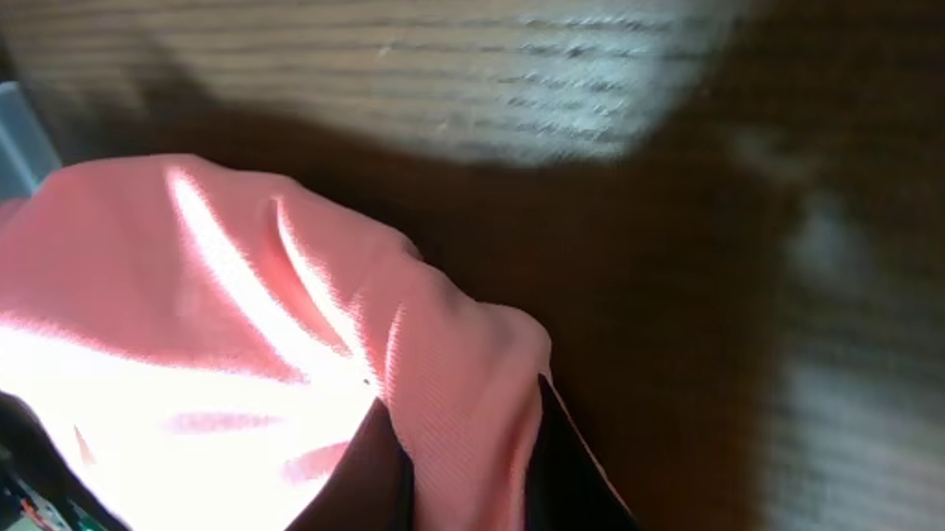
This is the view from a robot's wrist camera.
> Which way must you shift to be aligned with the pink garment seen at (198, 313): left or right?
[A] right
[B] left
[B] left
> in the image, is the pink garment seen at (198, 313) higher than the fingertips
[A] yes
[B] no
[A] yes
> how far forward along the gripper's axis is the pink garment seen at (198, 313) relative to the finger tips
0.6 inches.
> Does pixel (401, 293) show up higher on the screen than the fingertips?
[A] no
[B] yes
[B] yes
